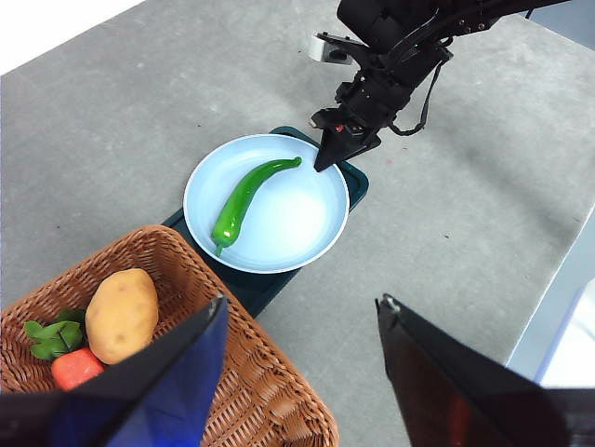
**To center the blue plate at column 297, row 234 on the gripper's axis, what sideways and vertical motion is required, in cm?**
left: 0.9 cm and down: 12.2 cm

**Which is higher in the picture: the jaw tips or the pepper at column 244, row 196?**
the pepper at column 244, row 196

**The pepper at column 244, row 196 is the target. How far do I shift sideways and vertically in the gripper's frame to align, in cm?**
left: 7.6 cm and down: 7.9 cm

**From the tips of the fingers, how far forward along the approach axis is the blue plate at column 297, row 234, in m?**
~0.375 m

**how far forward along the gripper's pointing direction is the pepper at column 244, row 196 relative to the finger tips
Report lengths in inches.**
~15.5 in

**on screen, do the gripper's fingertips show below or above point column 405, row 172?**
below

